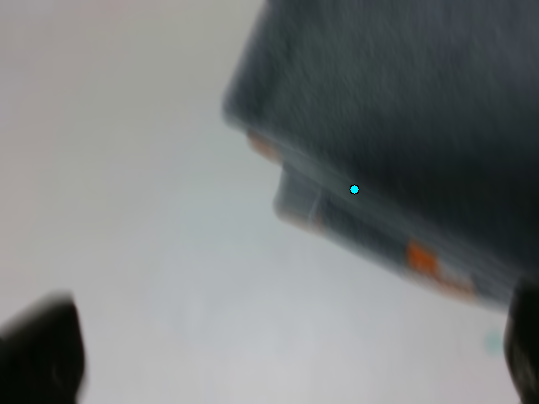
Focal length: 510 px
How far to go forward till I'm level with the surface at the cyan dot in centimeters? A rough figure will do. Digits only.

7

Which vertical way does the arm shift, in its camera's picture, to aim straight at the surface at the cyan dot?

up

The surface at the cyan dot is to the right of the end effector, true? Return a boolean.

True

